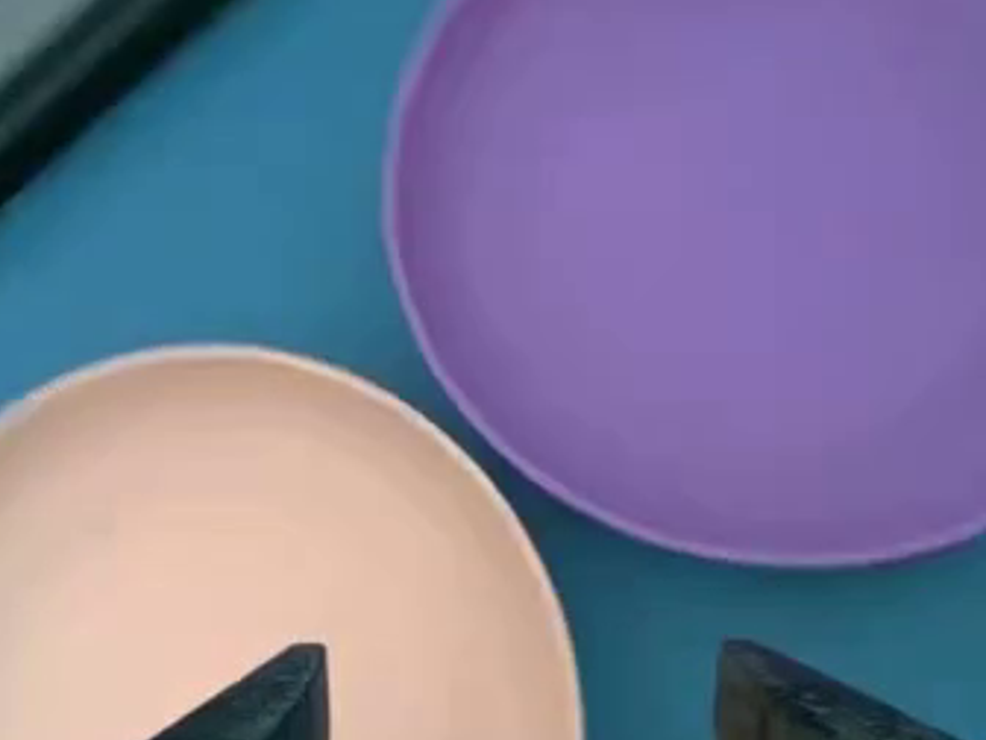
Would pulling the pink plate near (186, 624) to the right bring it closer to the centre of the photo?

yes

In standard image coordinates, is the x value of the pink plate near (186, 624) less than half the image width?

yes

